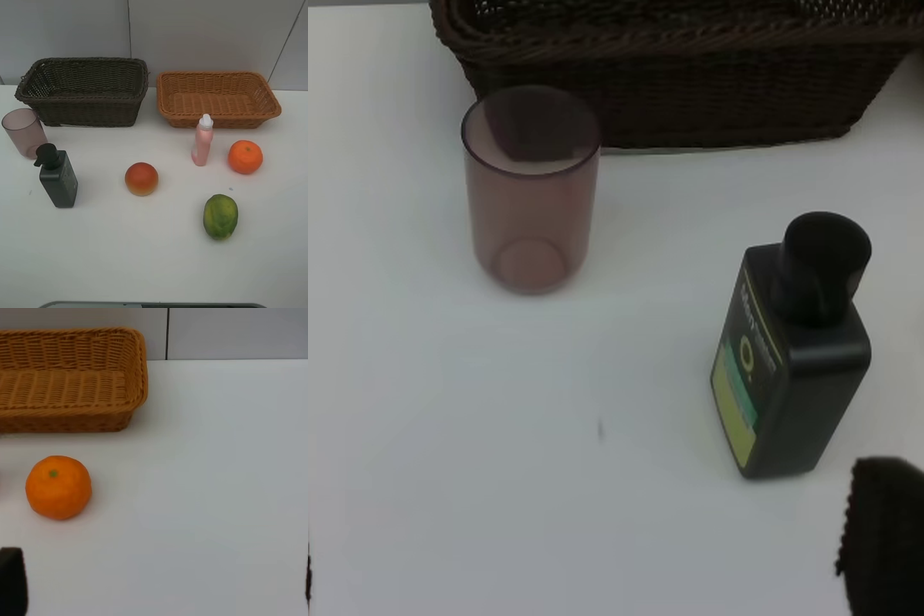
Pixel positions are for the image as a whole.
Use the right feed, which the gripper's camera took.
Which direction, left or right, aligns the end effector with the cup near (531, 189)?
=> Left, judging by the image.
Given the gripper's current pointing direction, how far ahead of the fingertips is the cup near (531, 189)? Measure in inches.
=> Something like 11.3in.
